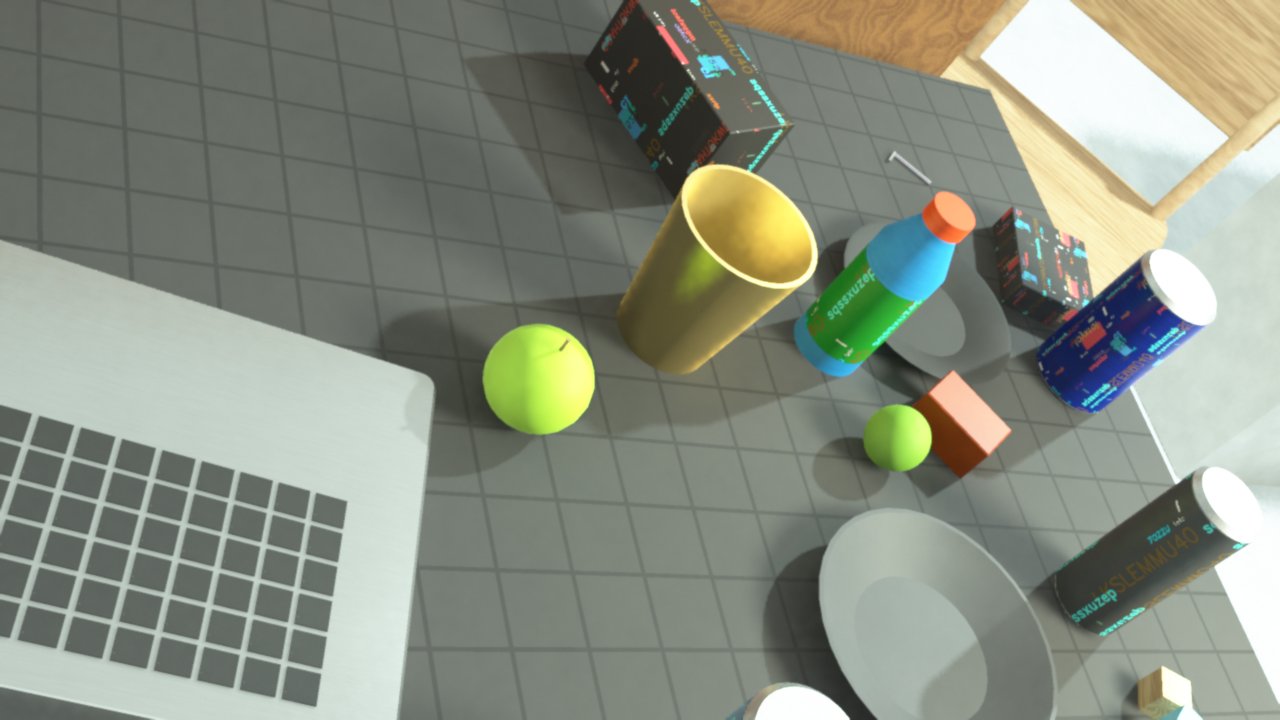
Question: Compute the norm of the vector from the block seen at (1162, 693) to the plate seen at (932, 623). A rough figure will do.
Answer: 16 cm

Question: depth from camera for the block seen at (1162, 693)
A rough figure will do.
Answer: 94 cm

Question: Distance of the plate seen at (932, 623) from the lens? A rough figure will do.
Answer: 90 cm

